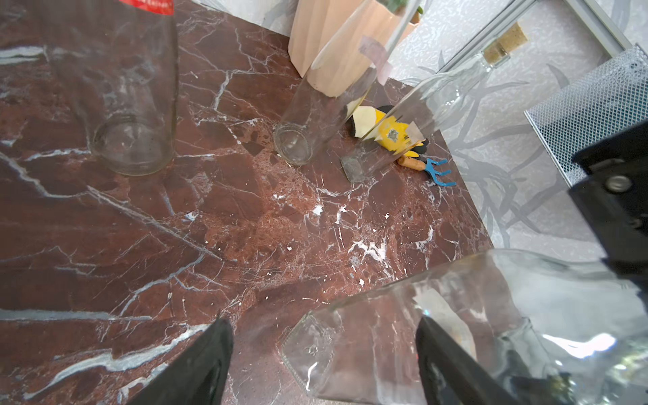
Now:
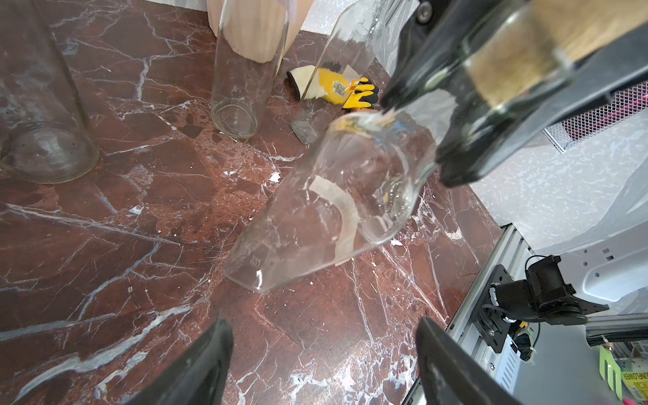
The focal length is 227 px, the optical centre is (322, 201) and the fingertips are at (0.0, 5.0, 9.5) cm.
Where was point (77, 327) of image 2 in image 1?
[117, 323]
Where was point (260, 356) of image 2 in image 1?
[272, 396]
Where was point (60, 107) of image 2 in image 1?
[151, 104]
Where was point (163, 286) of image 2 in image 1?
[198, 299]
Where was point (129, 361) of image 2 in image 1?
[153, 370]
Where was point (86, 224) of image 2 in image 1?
[146, 220]
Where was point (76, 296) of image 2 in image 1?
[123, 290]
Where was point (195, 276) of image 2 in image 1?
[228, 296]
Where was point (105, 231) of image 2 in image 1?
[161, 230]
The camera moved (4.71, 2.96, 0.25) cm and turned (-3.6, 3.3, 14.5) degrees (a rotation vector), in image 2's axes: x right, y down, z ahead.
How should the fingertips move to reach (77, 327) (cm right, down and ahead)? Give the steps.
Same point in image 1: (117, 323)
Lens distortion: small
With the camera's turn undone = (117, 323) rotated by (3.6, -3.3, -14.5) degrees = (137, 360)
Shift in x = 137 − 77 = 60 px
Pixels from centre = 137 − 322 = -185 px
Depth = (focal length × move right − pixels from centre × move ahead) / shift = (227 × 4.71 − (-185) × 0.25) / 60 = (1069.17 − (-46.25)) / 60 = 1115.42 / 60 = 18.6 cm
Right of the camera ≈ -20.2 cm
Down from the camera ≈ 9.6 cm
From the fingertips = (right, down, depth) − fingertips = (-20.2, 9.6, 18.6) − (0.0, 5.0, 9.5) = (-20.2, 4.6, 9.1) cm
Between the fingers? no
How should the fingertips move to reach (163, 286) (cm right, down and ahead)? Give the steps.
Same point in image 1: (198, 299)
Lens distortion: small
With the camera's turn undone = (198, 299) rotated by (3.6, -3.3, -14.5) degrees = (212, 315)
Shift in x = 212 − 163 = 49 px
Pixels from centre = 212 − 322 = -110 px
Depth = (focal length × move right − pixels from centre × move ahead) / shift = (227 × 4.71 − (-110) × 0.25) / 49 = (1069.17 − (-27.5)) / 49 = 1096.67 / 49 = 22.4 cm
Right of the camera ≈ -15.8 cm
Down from the camera ≈ 7.9 cm
From the fingertips = (right, down, depth) − fingertips = (-15.8, 7.9, 22.4) − (0.0, 5.0, 9.5) = (-15.8, 2.9, 12.9) cm
Between the fingers? no
